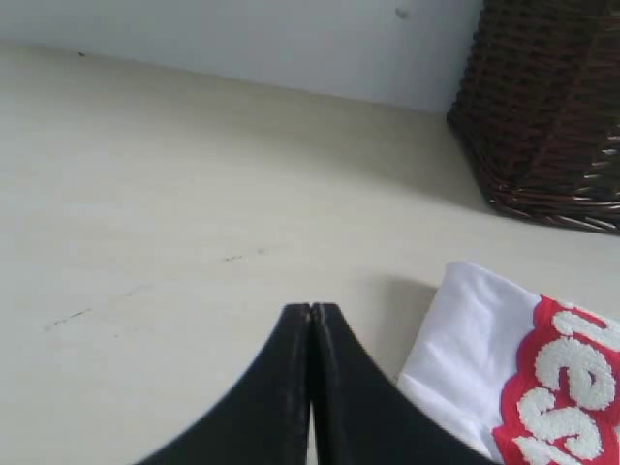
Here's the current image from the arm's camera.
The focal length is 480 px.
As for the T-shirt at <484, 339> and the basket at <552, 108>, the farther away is the basket.
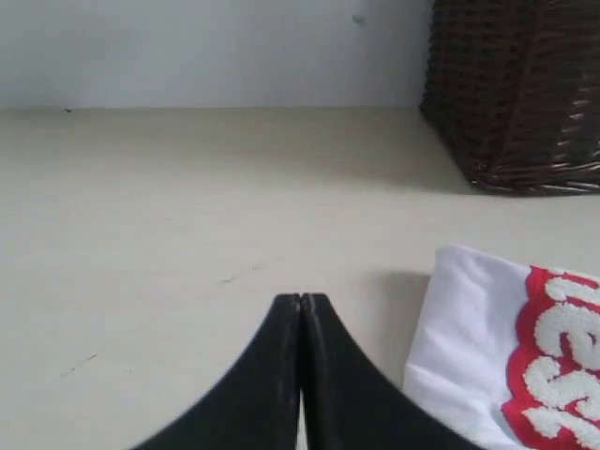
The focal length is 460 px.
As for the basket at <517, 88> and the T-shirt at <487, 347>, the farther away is the basket.
